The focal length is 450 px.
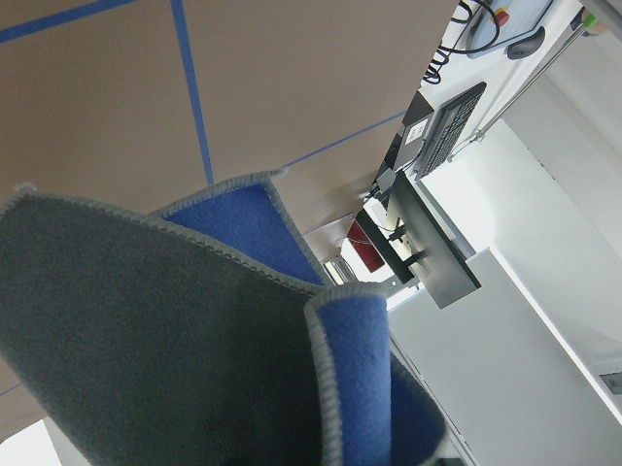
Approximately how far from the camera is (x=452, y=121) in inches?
50.72

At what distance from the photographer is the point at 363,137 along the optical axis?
0.852 metres

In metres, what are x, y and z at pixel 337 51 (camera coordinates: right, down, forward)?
(0.033, -0.234, 0.575)

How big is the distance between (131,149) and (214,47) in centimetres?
15.5

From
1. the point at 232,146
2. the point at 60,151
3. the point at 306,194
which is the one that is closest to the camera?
the point at 60,151

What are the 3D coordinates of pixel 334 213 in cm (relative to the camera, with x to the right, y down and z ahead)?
(6.0, -5.8, 115.8)

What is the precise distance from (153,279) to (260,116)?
0.455m

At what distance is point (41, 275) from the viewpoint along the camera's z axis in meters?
0.192

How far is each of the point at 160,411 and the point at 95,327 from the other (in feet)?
0.143

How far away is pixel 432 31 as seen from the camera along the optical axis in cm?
66.0

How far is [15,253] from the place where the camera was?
0.199 metres

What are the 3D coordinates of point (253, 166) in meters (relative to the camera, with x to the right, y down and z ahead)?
(-0.092, -0.109, 0.710)

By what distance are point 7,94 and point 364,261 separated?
49.08 inches

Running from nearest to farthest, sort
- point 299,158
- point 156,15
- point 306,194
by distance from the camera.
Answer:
1. point 156,15
2. point 299,158
3. point 306,194

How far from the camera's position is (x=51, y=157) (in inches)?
18.10

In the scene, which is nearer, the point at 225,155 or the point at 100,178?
the point at 100,178

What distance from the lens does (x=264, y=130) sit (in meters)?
0.641

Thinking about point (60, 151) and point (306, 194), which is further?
point (306, 194)

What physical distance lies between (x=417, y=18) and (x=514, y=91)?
0.992 metres

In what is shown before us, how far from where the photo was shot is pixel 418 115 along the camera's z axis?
1.033 m

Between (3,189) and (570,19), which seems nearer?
(3,189)

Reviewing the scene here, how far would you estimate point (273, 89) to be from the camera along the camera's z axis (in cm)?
57.1

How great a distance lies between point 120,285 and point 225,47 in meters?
0.350
